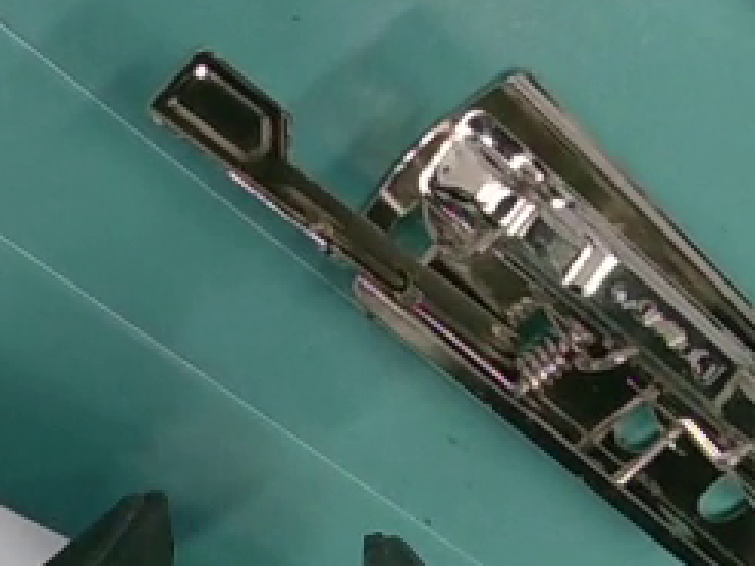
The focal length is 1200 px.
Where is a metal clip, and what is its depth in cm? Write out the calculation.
Position in the image: (505, 249)
Opposite edges: (448, 371), (627, 178)
Size in pixels = sqrt((627 - 448)**2 + (371 - 178)**2) = 263 px
True size ~ 3.3 cm
Depth = focal length * true size / size in pixels = 1200 * 3.3 / 263 = 15.1 cm
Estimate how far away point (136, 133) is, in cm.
14.1
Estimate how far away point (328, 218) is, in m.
0.140
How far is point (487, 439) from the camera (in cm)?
17.3
